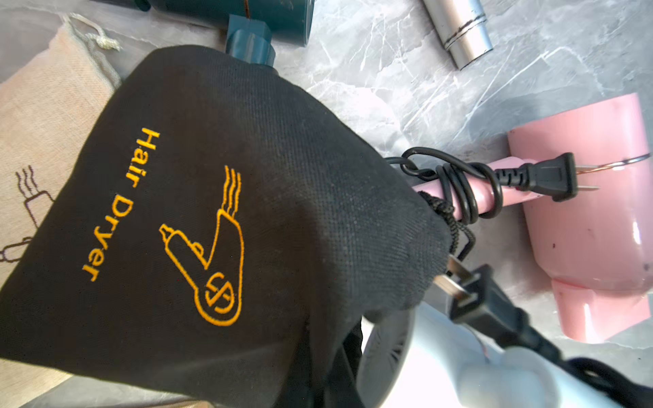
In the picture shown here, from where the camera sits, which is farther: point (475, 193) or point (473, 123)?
point (473, 123)

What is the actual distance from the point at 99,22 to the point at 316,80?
18.0 centimetres

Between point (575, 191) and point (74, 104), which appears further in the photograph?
point (74, 104)

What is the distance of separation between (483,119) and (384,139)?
94 millimetres

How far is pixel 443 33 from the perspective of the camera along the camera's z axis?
0.193m

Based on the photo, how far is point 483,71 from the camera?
208 mm

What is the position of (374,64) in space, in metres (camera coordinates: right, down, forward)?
(0.049, -0.112, 0.201)

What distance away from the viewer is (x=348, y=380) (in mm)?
64

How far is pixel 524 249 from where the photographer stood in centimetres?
20.9

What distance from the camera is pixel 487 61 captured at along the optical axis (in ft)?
0.685

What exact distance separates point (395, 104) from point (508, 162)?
9.5 centimetres

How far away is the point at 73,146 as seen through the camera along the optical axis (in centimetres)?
17.9

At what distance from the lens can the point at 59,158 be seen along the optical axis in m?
0.178

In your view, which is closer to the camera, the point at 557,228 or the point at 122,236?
the point at 122,236

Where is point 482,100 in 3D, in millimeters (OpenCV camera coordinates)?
(149, -85, 208)

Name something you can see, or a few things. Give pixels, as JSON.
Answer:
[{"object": "black bag", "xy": [211, 212]}]

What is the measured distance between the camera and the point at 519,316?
0.293 ft

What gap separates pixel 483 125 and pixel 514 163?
0.060 metres
